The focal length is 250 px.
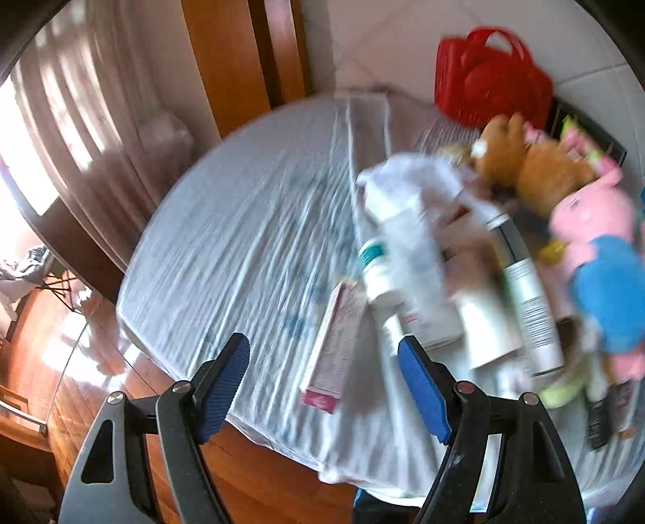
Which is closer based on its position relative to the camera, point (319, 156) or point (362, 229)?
point (362, 229)

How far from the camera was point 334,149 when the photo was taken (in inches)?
14.83

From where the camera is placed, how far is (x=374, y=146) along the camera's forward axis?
1.222 ft

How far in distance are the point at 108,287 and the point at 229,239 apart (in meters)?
1.054

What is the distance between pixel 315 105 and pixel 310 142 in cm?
22.5

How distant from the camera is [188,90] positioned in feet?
2.403

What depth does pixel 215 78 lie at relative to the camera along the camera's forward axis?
1.873ft

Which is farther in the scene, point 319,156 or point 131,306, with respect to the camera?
point 319,156

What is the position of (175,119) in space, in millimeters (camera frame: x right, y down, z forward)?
(-664, -692, 844)

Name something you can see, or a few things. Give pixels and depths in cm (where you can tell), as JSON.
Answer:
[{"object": "white-clothed round table", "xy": [242, 242], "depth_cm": 28.0}, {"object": "flat pink-and-white carton", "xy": [335, 343]}]

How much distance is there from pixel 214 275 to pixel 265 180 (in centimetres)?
16.8

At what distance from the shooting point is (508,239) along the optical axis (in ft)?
0.510

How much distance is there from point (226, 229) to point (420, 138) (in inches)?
14.43

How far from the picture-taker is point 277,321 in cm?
22.0

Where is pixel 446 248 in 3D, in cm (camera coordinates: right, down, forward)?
(10.6, -1.8, 18.9)

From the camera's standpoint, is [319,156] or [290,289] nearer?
[290,289]

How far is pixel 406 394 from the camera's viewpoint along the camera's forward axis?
167 mm

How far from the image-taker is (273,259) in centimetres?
26.0
